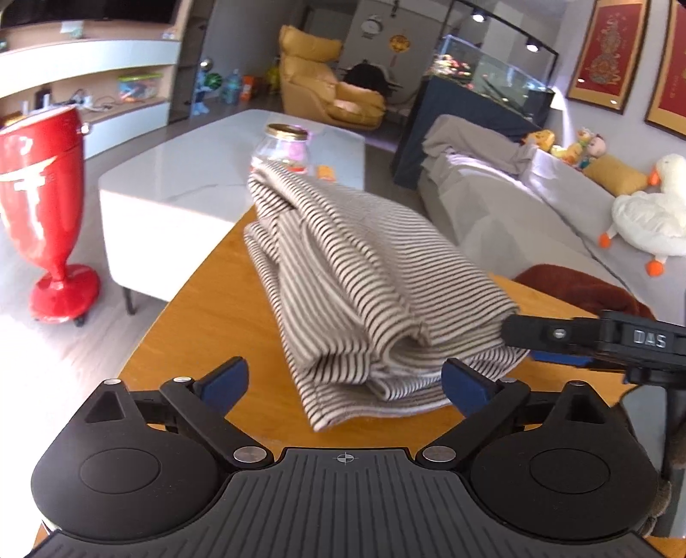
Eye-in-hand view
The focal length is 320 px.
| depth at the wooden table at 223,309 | 8.5 in |
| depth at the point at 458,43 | 67.6 in |
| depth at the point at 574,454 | 1.9 in |
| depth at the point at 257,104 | 149.5 in |
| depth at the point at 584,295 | 21.8 in |
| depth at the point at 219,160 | 29.0 in |
